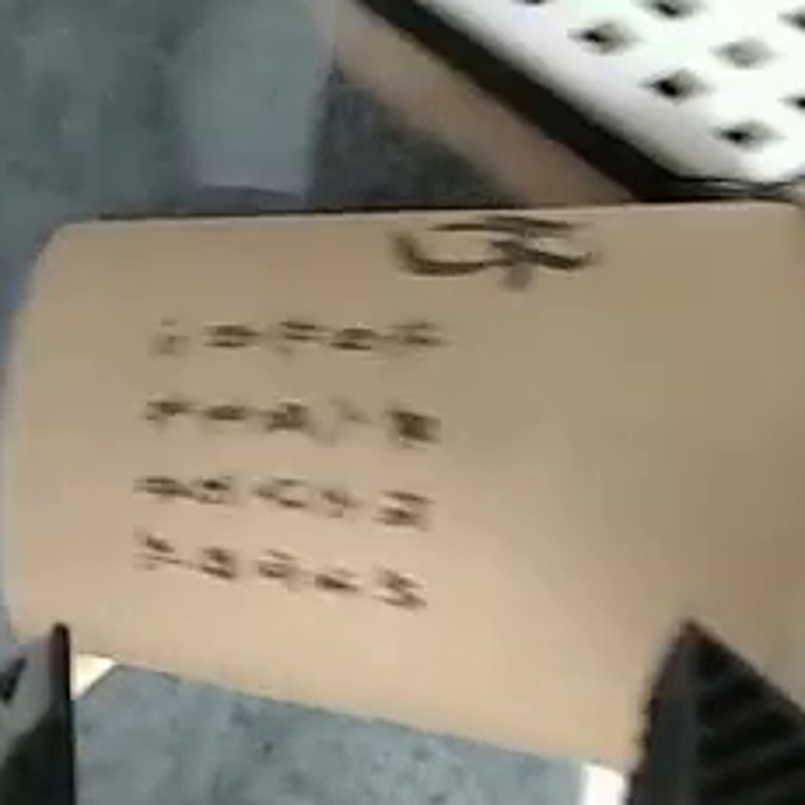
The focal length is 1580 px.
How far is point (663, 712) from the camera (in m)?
0.119
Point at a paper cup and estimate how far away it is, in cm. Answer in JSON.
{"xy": [418, 470], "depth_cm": 15.9}
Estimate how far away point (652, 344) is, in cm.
15.6
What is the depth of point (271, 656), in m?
0.171
